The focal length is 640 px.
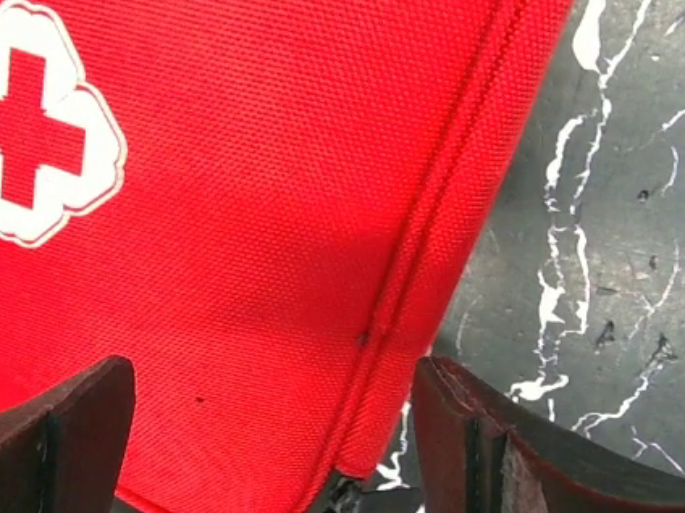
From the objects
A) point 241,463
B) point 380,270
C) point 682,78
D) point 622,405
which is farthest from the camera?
point 622,405

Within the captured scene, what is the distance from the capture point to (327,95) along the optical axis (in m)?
0.15

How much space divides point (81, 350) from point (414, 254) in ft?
0.35

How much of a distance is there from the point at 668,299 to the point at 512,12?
0.15 metres

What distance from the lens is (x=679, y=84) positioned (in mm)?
224

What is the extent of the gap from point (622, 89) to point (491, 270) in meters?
0.08

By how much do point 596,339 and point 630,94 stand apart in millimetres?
94

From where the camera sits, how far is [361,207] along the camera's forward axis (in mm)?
165

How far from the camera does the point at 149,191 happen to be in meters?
0.17

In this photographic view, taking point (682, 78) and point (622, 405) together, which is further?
point (622, 405)

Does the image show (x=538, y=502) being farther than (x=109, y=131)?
No

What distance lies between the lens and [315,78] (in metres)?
0.15

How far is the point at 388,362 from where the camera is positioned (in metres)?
0.18

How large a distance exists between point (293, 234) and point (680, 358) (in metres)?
0.17

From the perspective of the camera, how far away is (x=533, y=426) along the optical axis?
96mm

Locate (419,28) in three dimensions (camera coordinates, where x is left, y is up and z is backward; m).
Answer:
(-0.017, 0.051, -0.147)

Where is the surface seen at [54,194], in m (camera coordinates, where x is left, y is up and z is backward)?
(0.080, 0.017, -0.173)

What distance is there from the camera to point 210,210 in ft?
0.56

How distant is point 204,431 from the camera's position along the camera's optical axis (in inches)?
7.84

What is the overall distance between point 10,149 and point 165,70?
51mm

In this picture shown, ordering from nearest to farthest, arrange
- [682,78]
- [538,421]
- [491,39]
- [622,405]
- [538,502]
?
[538,502] < [538,421] < [491,39] < [682,78] < [622,405]

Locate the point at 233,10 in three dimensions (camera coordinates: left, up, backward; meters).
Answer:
(0.026, 0.058, -0.153)
